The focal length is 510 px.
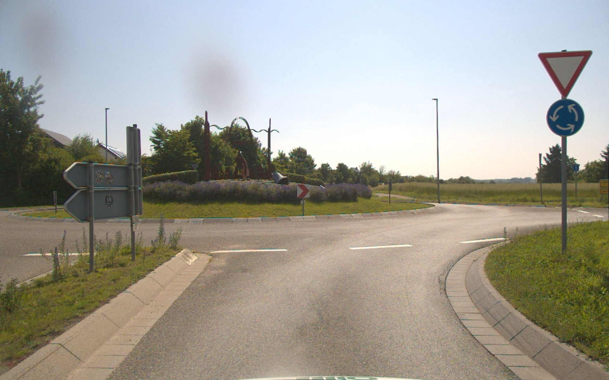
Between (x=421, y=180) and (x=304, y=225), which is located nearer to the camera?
(x=304, y=225)

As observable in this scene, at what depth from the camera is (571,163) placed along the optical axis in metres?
36.3

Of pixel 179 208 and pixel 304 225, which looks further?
pixel 179 208

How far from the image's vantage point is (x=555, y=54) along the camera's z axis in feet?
27.9

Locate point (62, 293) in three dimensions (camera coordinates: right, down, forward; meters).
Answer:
(-2.99, 1.23, 6.19)

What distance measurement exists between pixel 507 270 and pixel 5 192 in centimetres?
4696

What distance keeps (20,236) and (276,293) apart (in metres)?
10.3

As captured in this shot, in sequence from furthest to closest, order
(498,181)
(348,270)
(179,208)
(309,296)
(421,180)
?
1. (421,180)
2. (498,181)
3. (179,208)
4. (348,270)
5. (309,296)

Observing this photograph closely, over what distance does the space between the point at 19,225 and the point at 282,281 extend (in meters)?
13.8

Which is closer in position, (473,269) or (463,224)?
(473,269)

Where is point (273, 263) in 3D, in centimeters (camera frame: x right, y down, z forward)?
(-66, 134, 935)

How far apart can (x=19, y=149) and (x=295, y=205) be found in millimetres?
30569

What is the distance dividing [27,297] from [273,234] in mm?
8558

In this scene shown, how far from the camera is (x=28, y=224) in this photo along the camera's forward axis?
1774 centimetres

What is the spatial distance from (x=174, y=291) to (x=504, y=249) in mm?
5992

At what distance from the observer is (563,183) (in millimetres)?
48757

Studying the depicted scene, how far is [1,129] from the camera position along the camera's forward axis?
135 feet

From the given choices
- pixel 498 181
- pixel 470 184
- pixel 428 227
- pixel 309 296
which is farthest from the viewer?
pixel 498 181

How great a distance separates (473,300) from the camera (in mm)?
6807

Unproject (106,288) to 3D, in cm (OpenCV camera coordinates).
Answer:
(-249, 119, 626)

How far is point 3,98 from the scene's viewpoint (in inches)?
1704

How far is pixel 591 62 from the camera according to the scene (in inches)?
341

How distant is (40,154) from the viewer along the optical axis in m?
44.1
